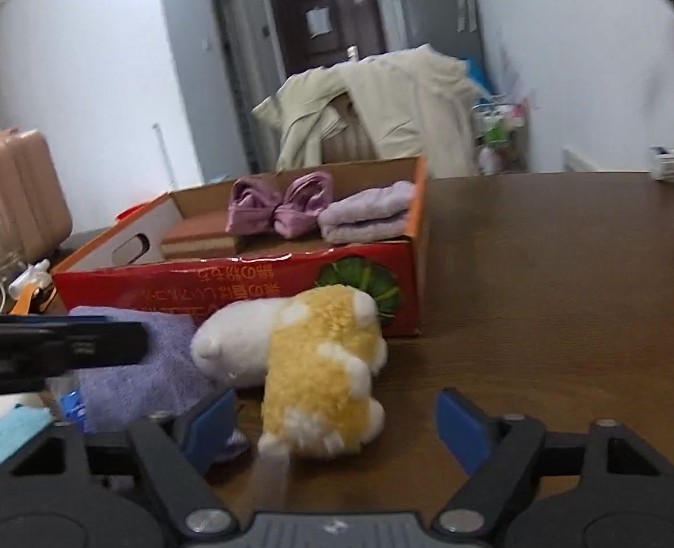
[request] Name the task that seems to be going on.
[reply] Picking up a plush toy, perhaps to put it in the box
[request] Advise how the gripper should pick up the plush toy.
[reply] Close the jaws gently around its soft body and lift it slowly so it isn't squashed or dropped.
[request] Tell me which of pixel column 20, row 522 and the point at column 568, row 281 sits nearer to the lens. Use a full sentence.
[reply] Of the point at column 568, row 281 and pixel column 20, row 522, the one nearer the lens is pixel column 20, row 522.
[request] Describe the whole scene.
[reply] A gripper with blue pads reaches over a dark brown tabletop towards a yellow and white plush toy. Behind the toy is an open red cardboard box holding a purple bow-like item, a folded lilac cloth and a brown object, with a purple cloth lying in front of it. Further back, pale clothing is draped over a chair, and a pink suitcase-like object stands at the left.
